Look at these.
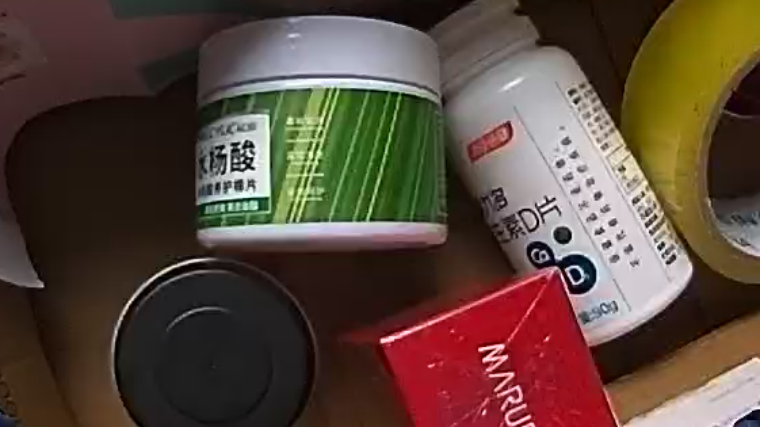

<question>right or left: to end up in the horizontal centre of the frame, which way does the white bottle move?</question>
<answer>left</answer>
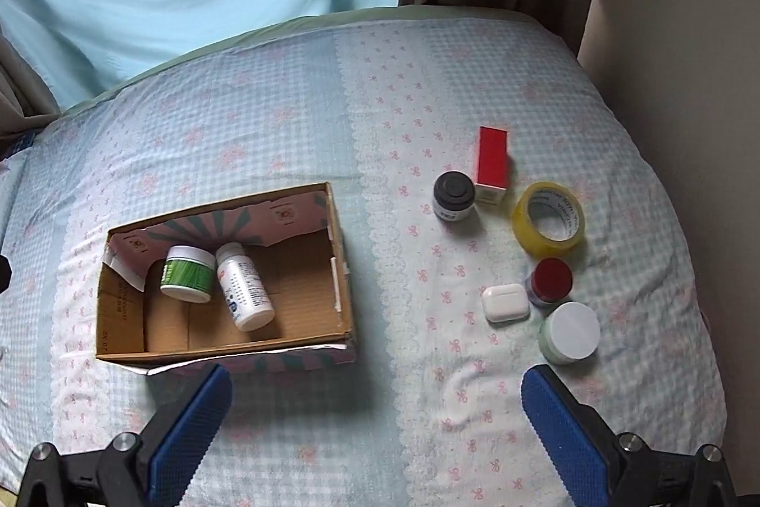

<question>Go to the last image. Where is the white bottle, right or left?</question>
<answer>left</answer>
